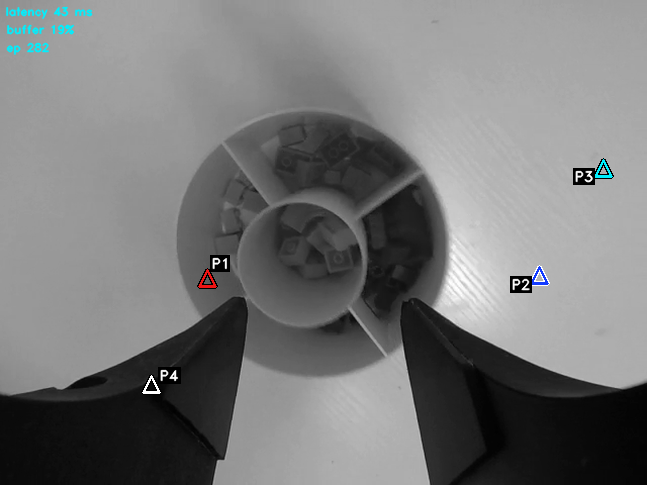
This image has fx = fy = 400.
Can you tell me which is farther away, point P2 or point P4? point P2
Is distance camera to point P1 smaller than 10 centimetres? no
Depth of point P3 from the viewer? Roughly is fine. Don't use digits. twenty-eight centimetres
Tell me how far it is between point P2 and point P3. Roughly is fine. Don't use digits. nine centimetres
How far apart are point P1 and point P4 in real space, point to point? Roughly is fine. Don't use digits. eighteen centimetres
